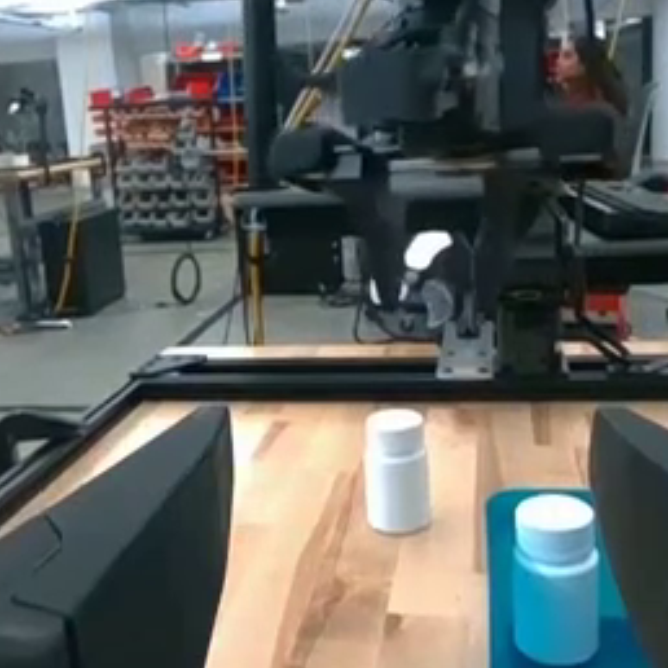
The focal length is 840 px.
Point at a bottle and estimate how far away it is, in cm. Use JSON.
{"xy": [557, 560], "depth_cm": 37.2}
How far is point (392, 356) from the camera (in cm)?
79.7
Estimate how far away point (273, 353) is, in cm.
83.0
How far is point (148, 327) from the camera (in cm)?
373.3
